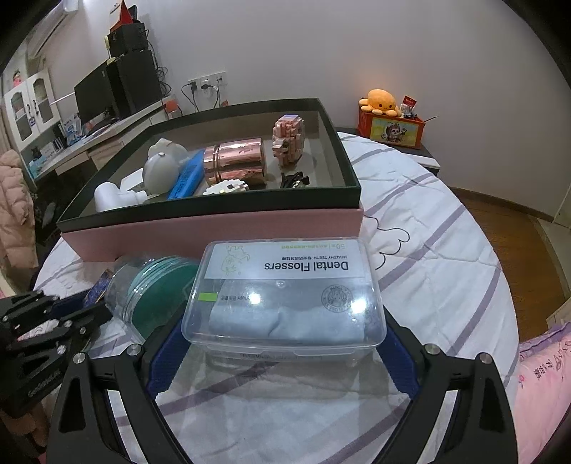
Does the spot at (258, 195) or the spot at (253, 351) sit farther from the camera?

The spot at (258, 195) is farther.

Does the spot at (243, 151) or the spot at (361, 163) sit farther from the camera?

The spot at (361, 163) is farther.

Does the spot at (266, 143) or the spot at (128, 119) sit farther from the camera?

The spot at (128, 119) is farther.

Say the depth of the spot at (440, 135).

98 cm.

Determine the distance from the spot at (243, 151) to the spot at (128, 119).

roughly 104 cm

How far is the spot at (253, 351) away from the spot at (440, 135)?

Somewhere around 153 cm.

